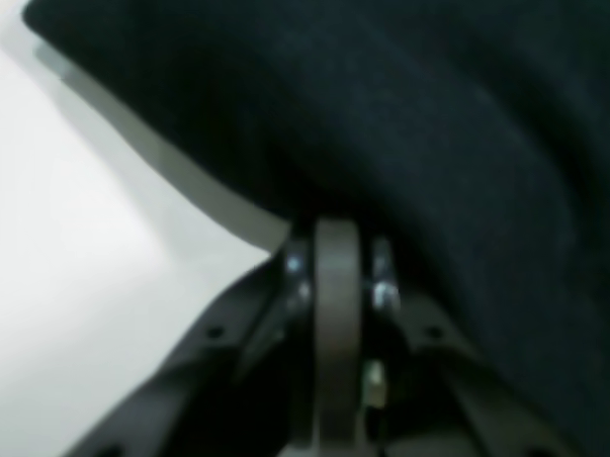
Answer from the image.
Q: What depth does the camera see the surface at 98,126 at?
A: Approximately 138 mm.
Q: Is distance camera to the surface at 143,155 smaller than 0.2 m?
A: Yep.
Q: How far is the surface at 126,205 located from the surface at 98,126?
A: approx 21 mm
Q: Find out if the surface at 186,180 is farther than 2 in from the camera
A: Yep.
